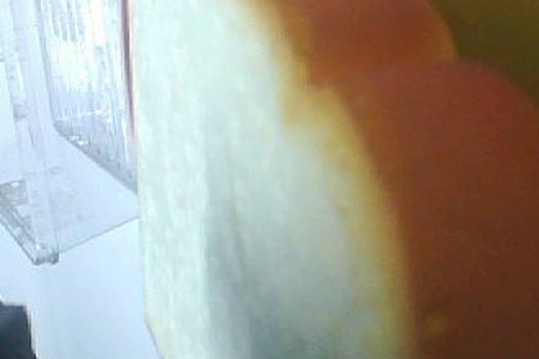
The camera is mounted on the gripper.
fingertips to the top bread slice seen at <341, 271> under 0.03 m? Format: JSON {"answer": false}
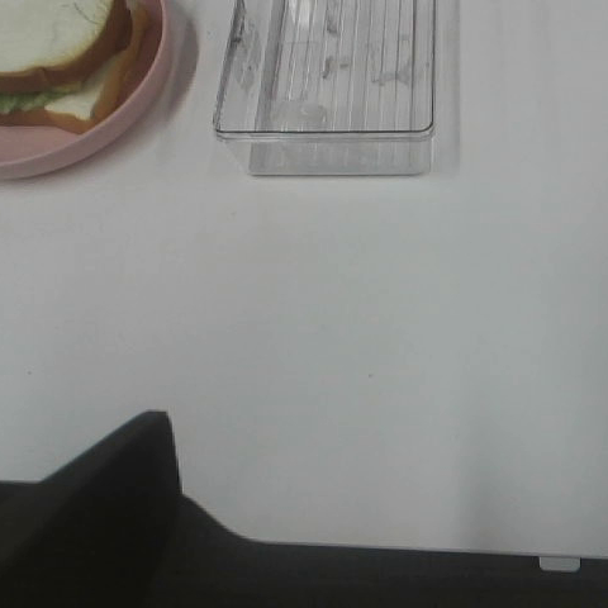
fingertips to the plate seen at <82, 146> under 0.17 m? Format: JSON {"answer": false}
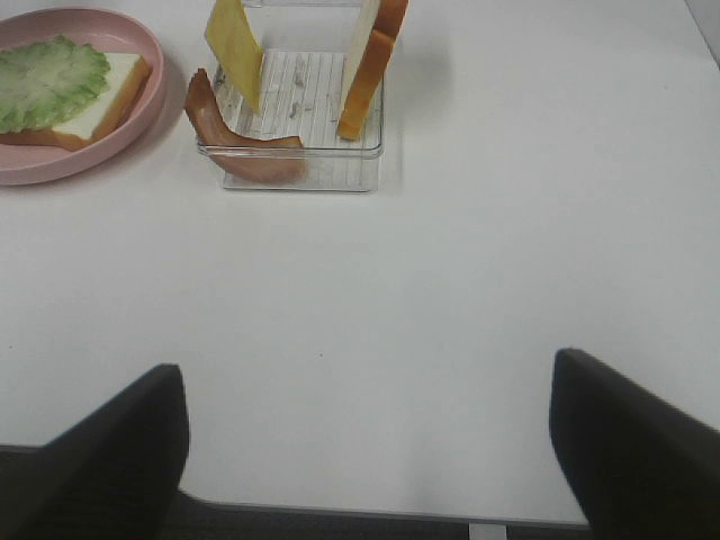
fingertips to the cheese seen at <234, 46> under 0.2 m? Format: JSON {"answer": false}
